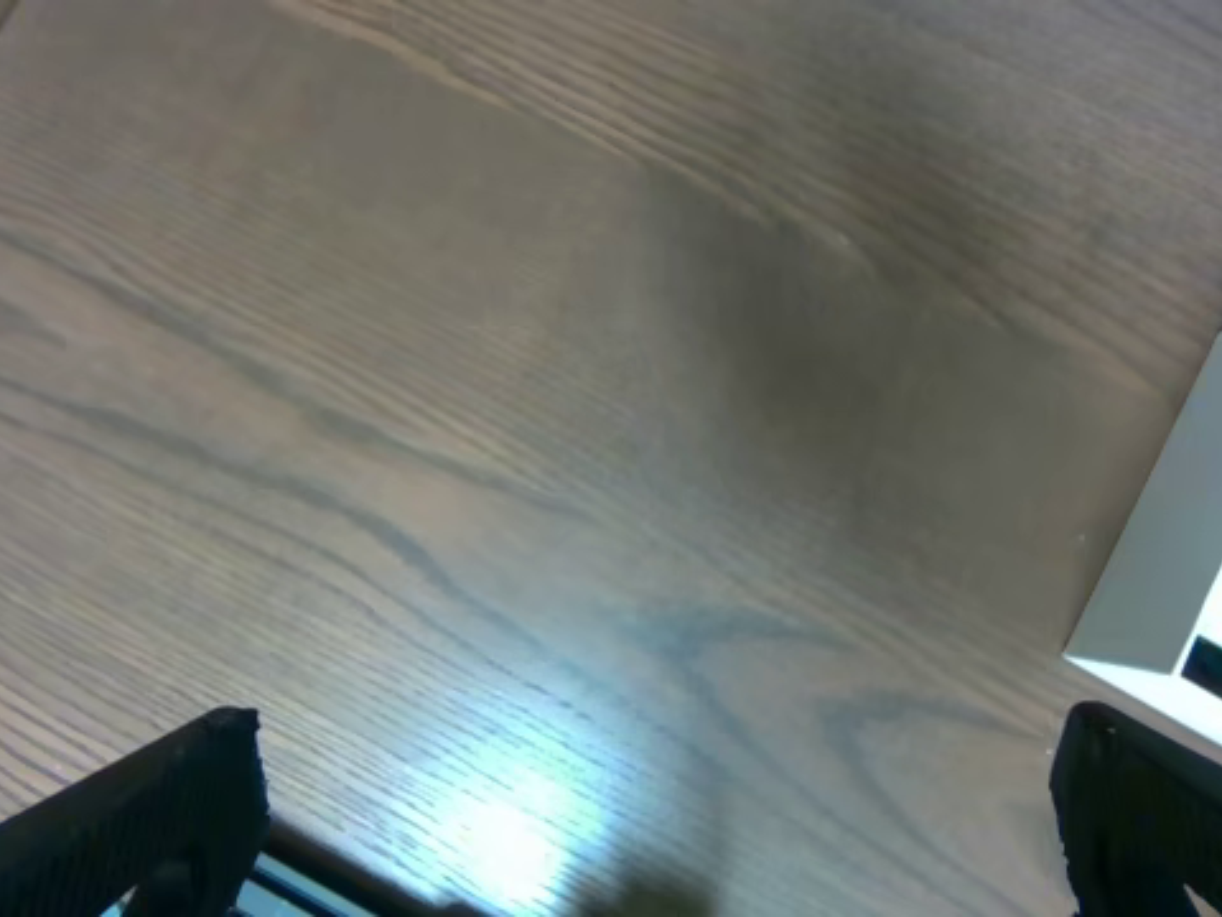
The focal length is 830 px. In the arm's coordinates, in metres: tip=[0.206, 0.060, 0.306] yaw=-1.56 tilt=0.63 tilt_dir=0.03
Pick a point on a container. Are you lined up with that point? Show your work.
Container: pixel (1182, 551)
Spot straight below the gripper: (645, 639)
Error right in the image: about 0.228 m
Error up in the image: about 0.042 m
Image right, in the arm's axes = (cos(yaw), sin(yaw)) = (cos(-1.56), sin(-1.56)) = (0.011, -1.000)
Image up, in the arm's axes = (-sin(yaw), cos(yaw)) = (1.000, 0.011)
Move = error right * image right + error up * image up = 0.228 * (0.011, -1.000) + 0.042 * (1.000, 0.011) = (0.045, -0.228) m
Goal = tip + move = (0.206, 0.060) + (0.045, -0.228) = (0.251, -0.168) m
Length of the move = sqrt(0.045^2 + (-0.228)^2) = 0.232 m
Lined up (within 0.02 m)? 0.232 >= 0.02, so no
